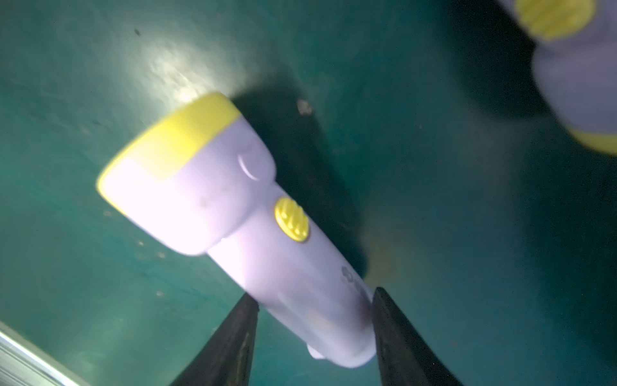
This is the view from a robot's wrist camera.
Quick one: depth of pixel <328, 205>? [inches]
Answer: 4.2 in
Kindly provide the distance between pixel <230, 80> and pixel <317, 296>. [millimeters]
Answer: 85 mm
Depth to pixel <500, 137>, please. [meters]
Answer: 0.091 m
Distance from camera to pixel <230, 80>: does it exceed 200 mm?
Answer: no
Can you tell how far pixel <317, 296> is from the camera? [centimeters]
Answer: 7.9 cm
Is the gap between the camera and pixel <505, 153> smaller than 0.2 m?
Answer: yes
